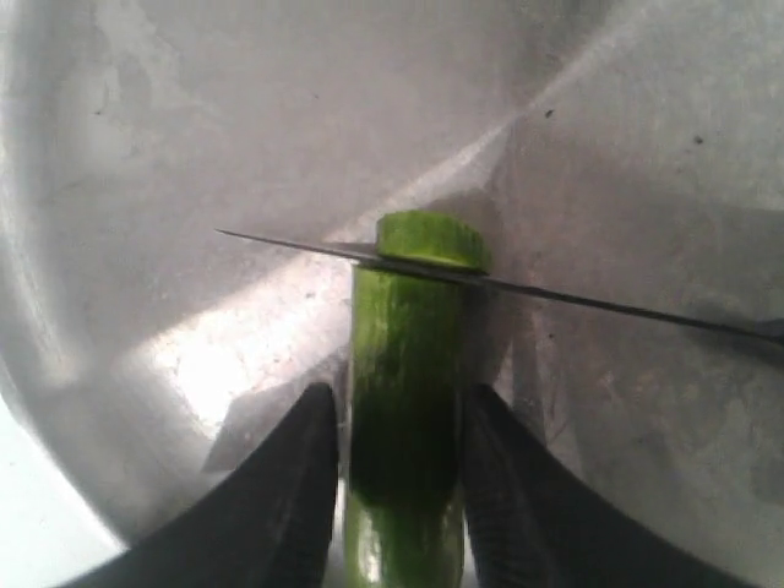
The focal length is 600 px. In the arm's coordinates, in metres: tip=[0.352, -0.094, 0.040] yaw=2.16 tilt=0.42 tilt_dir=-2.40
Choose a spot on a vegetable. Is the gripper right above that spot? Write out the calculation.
Vegetable: at (404, 381)
Where the gripper would land: (398, 427)
Offset right in the picture ≈ 0.002 m
Offset up in the picture ≈ 0.010 m
Picture right, in the arm's axes = (cos(yaw), sin(yaw)) = (cos(2.16), sin(2.16)) = (-0.556, 0.831)
Picture up, in the arm's axes = (-sin(yaw), cos(yaw)) = (-0.831, -0.556)
Move = offset right × picture right + offset up × picture up = 0.002 × (-0.556, 0.831) + 0.010 × (-0.831, -0.556) = (-0.009, -0.004) m
New position = tip + move = (0.352, -0.094) + (-0.009, -0.004) = (0.343, -0.098) m
Distance to move = √((-0.009)² + (-0.004)²) = 0.010 m
Lined up (within 0.02 m)? 0.010 < 0.02, so yes
